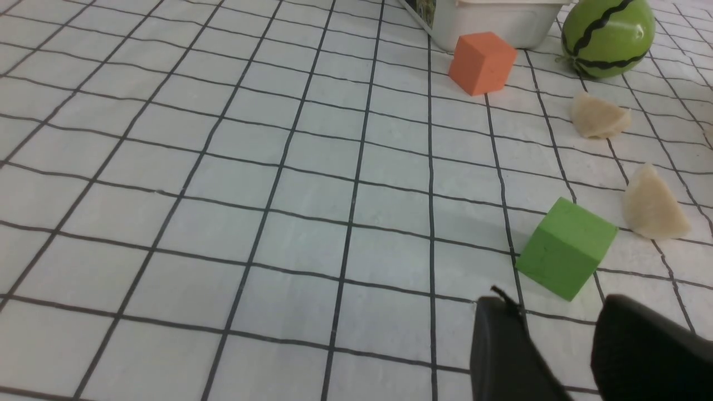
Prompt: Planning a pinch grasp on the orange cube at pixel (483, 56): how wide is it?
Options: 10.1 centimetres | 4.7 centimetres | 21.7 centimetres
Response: 4.7 centimetres

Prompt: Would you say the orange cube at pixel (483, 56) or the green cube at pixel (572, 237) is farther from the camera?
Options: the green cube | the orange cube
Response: the orange cube

